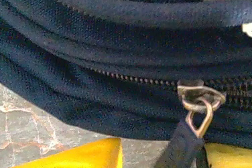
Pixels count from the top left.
State whether the brassy slider at (x=199, y=92) appears left or right of the gripper.

Right.

On the wrist camera, does the arm need to shift up or down to be pointed dead at the brassy slider at (x=199, y=92)?

Up.

